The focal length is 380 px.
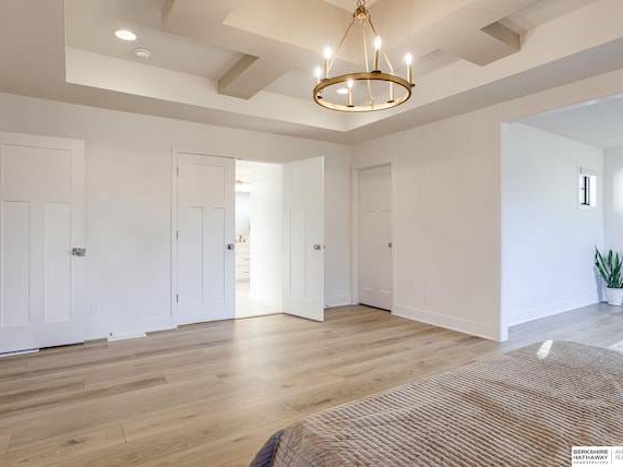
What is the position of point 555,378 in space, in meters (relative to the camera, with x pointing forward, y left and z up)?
(1.35, -0.86, -0.51)

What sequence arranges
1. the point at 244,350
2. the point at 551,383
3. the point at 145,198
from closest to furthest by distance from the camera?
1. the point at 551,383
2. the point at 244,350
3. the point at 145,198

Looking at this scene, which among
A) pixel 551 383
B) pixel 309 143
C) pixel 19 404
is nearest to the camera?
pixel 551 383

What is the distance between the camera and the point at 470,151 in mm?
4346

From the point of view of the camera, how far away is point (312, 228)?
5.03 meters

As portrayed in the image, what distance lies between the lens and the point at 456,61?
377cm

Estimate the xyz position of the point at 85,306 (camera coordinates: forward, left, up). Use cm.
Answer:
(399, 243, -78)

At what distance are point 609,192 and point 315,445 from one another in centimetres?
740

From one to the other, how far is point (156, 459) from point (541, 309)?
5.18 metres

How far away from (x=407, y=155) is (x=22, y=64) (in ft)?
13.8

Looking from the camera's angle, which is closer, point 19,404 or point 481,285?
point 19,404

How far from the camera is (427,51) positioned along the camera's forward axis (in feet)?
10.2

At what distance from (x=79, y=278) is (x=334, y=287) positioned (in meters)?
3.40

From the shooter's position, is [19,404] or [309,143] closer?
[19,404]

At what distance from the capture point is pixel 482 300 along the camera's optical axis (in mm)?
4227

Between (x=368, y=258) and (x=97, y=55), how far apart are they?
4277mm

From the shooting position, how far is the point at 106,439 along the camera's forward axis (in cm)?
210

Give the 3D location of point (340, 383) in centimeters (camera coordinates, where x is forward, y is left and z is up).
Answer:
(289, -22, -115)

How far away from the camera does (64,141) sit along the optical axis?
3.75 m

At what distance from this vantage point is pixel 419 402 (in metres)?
1.16

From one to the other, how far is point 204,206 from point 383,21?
2.91 m

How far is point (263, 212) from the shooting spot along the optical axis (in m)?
6.19

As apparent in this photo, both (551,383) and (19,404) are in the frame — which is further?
(19,404)
